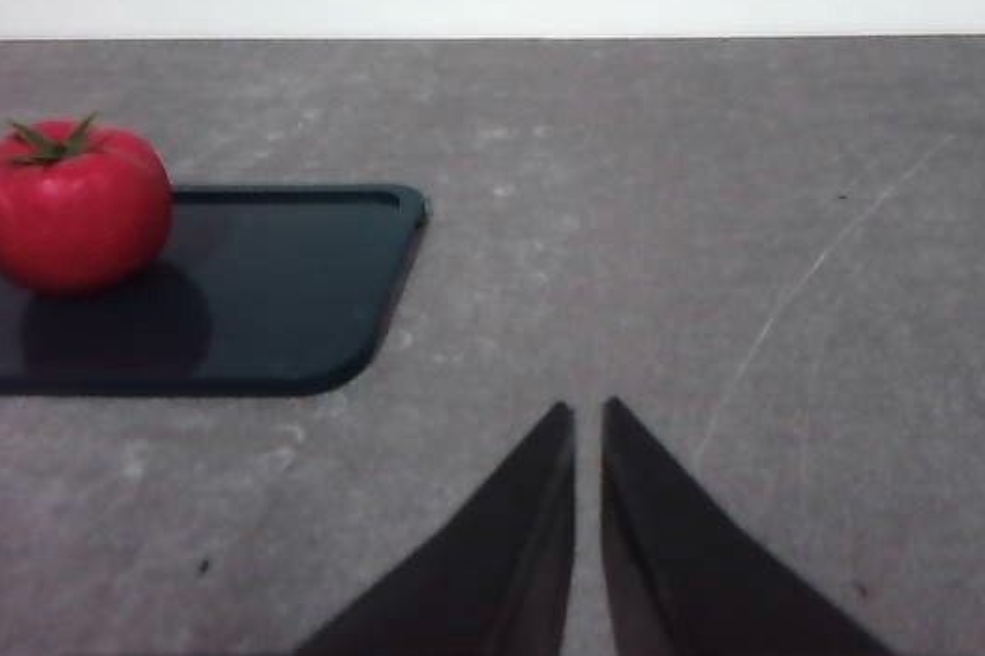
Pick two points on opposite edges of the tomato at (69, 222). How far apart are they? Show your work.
Actual size ≈ 7.7 cm
Edge pixels: (69, 120), (69, 291)
Size in the image = 291 − 120 = 171 px
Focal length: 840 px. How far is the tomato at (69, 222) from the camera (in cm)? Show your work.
Depth = focal length × actual size ÷ size in the image = 840 × 7.7 ÷ 171 = 37.8 cm
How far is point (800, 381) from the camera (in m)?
0.33
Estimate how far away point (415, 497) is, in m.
0.28
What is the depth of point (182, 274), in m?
0.39
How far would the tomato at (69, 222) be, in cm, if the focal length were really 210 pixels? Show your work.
Depth = focal length × actual size ÷ size in the image = 210 × 7.7 ÷ 171 = 9.5 cm
